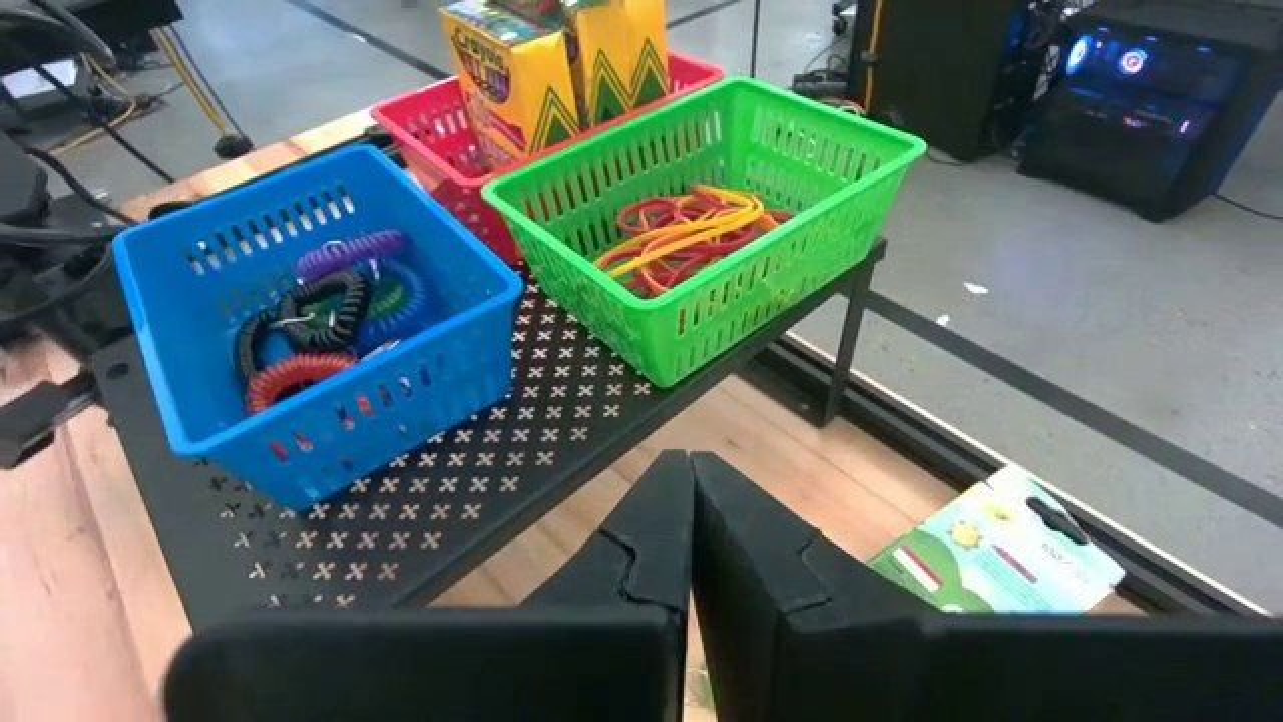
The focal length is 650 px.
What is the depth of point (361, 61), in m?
3.305
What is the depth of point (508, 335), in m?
0.229
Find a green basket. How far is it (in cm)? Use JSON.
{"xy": [746, 137], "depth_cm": 33.2}
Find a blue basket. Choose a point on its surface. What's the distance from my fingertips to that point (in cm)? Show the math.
Where the fingertips would meet: pixel (699, 476), depth ≈ 10.9 cm
Blue basket: pixel (207, 259), depth ≈ 28.5 cm
Ahead = object depth - fingertip depth = 28.5 - 10.9 = 17.6 cm
Right of the fingertips ≈ -20.0 cm
Down from the fingertips ≈ -6.5 cm
Distance = √(ahead² + right² + down²) = √(17.6² + (-20.0)² + (-6.5)²) = 27.4 cm
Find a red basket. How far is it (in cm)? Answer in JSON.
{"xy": [425, 119], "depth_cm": 35.1}
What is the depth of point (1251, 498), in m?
1.252
